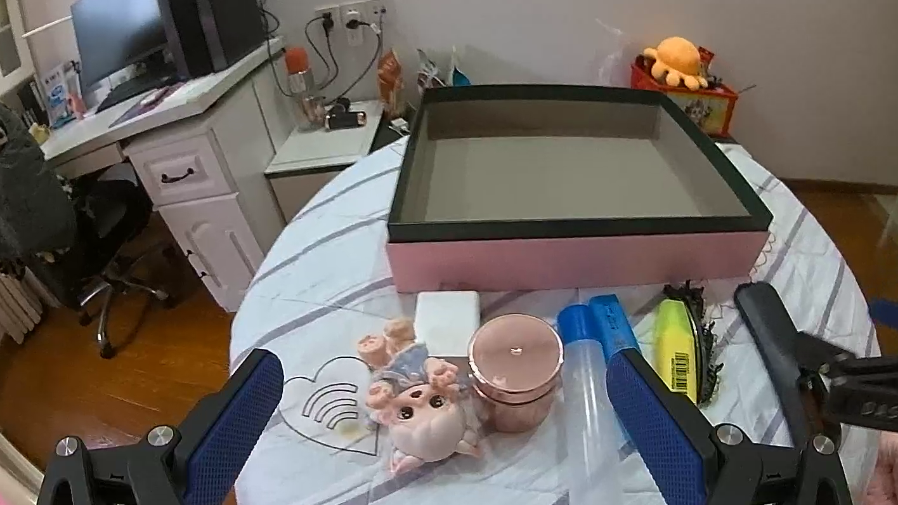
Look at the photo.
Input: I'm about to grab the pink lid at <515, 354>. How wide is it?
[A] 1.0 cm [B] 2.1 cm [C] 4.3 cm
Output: C
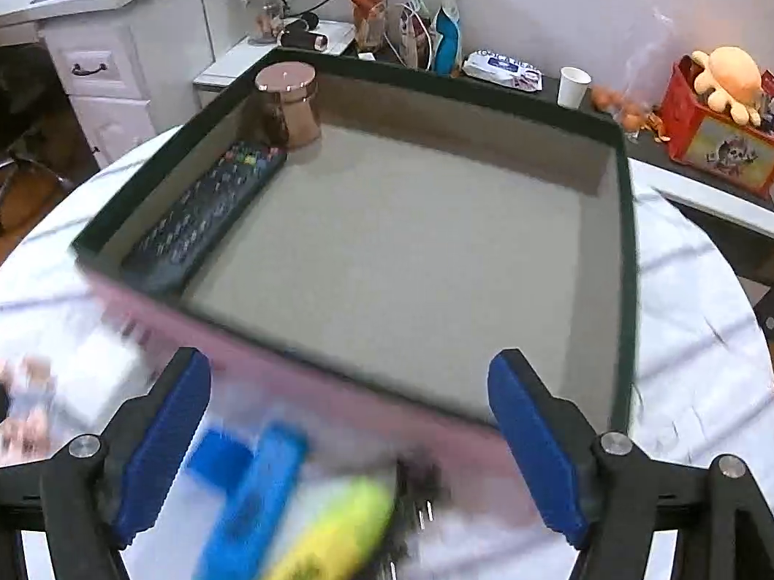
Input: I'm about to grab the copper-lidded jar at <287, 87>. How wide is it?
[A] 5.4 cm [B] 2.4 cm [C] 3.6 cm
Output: C
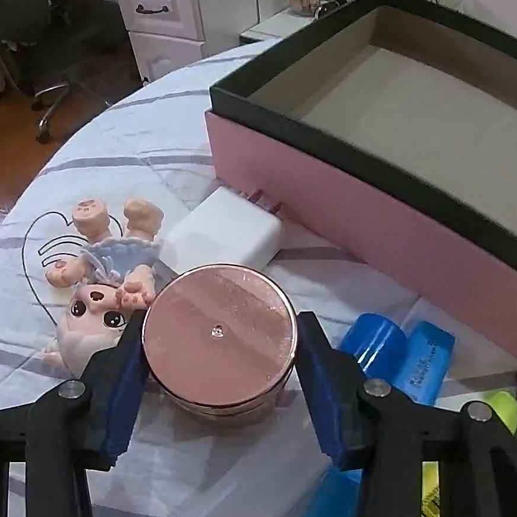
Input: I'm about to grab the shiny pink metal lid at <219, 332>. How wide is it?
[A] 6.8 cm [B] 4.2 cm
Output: B
